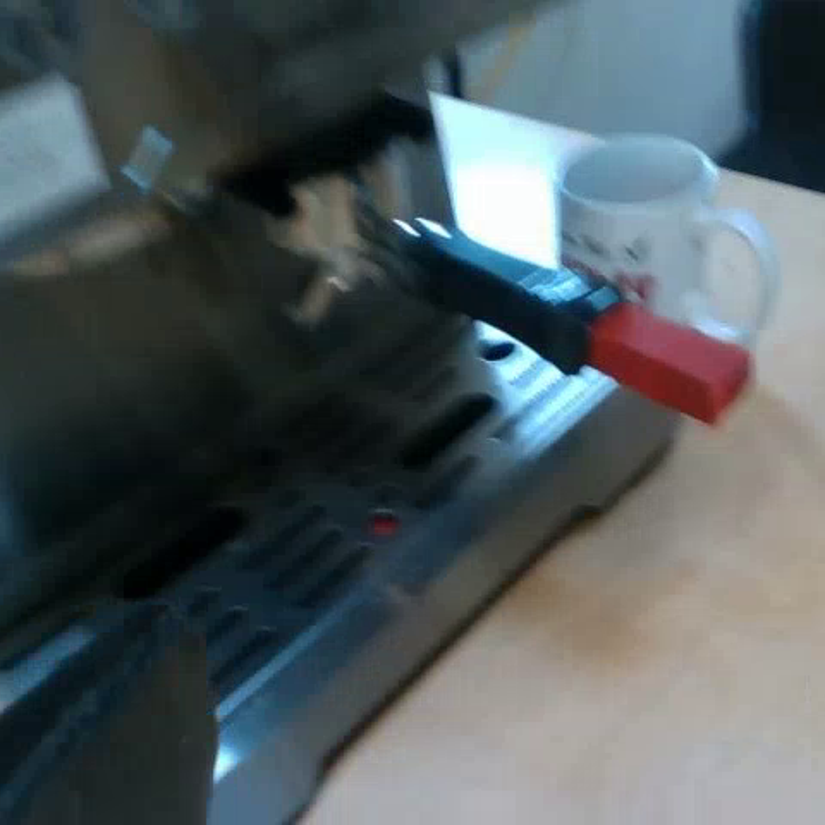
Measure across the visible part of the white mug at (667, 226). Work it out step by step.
Actual size ≈ 12.5 cm
Edge pixels: (564, 170), (777, 285)
Size in the image = √((777 - 564)² + (285 - 170)²) = 242 px
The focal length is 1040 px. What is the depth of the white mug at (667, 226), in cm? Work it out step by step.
Depth = focal length × actual size / size in the image = 1040 × 12.5 / 242 = 53.7 cm
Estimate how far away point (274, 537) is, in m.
0.40
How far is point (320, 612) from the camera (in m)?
0.37
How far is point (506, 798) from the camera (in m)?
0.37
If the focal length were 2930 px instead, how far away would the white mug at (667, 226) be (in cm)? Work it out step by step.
Depth = focal length × actual size / size in the image = 2930 × 12.5 / 242 = 151.3 cm
